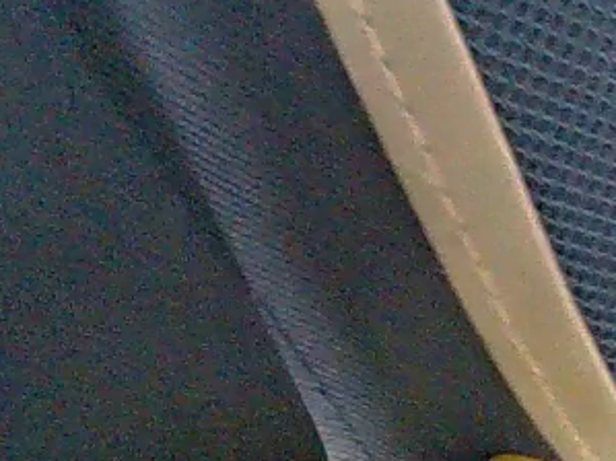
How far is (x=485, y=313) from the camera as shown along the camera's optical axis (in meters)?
0.09

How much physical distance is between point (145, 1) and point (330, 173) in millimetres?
24

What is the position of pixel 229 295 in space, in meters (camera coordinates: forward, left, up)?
(0.080, 0.007, -0.006)

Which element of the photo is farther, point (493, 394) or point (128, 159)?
point (493, 394)

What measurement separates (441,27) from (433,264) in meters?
0.03

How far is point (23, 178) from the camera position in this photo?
2.81 inches

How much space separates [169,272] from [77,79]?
0.76 inches

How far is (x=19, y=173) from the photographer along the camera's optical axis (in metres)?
0.07

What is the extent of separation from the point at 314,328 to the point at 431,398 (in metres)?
0.02

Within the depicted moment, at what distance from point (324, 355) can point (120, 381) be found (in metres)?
0.02

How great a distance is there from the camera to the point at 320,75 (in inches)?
3.06

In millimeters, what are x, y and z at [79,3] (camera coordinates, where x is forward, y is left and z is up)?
(69, 19, 19)

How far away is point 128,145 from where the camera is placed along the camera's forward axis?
0.240 ft

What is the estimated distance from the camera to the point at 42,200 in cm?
7.2

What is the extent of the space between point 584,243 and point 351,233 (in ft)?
0.08

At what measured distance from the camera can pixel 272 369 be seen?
83 mm

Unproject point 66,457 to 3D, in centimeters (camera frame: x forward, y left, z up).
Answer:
(7.8, 2.2, -2.1)

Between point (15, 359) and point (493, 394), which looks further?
point (493, 394)

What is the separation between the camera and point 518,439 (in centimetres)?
9.8

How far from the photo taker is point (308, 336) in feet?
0.28

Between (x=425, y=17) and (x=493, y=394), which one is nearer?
(x=425, y=17)
